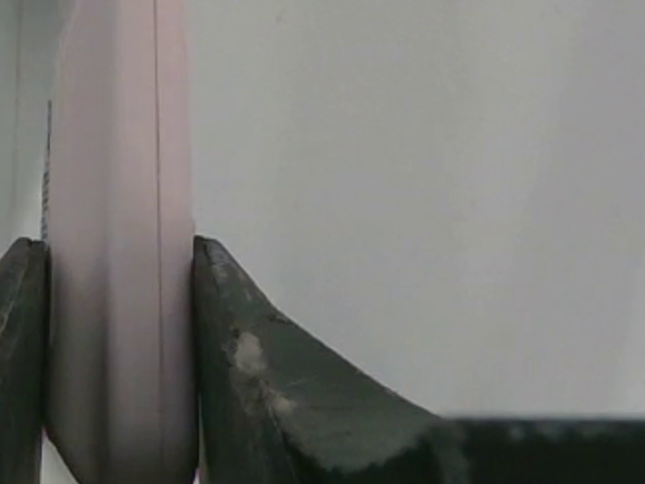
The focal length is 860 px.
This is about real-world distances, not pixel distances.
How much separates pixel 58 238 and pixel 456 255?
17.4cm

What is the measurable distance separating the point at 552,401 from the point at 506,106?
105 millimetres

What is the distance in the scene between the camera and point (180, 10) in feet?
0.473

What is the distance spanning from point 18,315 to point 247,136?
137 millimetres

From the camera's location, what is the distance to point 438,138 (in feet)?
0.885

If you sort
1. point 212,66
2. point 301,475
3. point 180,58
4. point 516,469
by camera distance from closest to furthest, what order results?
point 516,469, point 301,475, point 180,58, point 212,66

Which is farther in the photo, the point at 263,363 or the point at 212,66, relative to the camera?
the point at 212,66

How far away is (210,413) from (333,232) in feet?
0.494

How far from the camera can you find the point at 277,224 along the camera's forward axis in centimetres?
24.3

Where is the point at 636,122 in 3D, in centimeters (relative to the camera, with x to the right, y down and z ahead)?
(10.4, -4.2, 31.9)

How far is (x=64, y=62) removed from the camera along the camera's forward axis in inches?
5.57

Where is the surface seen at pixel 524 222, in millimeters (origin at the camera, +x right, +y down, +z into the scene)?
(63, -7, 298)

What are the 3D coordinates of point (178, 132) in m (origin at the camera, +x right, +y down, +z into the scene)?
(-0.023, -0.018, 0.136)

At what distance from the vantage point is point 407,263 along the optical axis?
0.273 m

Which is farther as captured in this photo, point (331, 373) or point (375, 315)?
point (375, 315)

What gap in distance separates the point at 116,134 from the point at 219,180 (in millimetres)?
98

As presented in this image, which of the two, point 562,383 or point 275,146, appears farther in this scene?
point 562,383

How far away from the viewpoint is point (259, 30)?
22.7cm

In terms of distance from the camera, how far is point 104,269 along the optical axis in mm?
124

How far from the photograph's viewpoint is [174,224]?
5.11 inches

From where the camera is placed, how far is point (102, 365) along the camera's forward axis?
0.393 ft

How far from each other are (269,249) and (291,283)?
0.013 metres

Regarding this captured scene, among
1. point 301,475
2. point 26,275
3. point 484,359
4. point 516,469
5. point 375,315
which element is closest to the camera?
point 516,469
